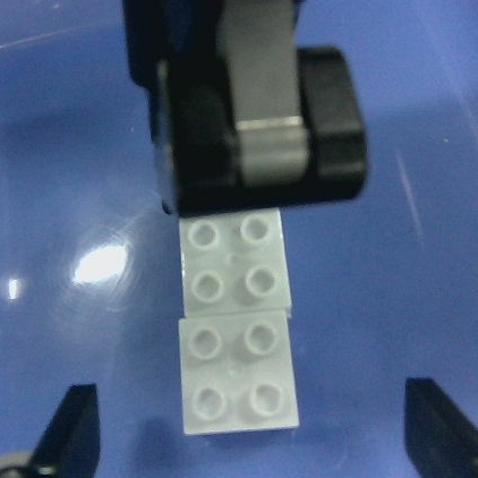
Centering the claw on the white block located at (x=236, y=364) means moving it 4mm to the left and 15mm up.
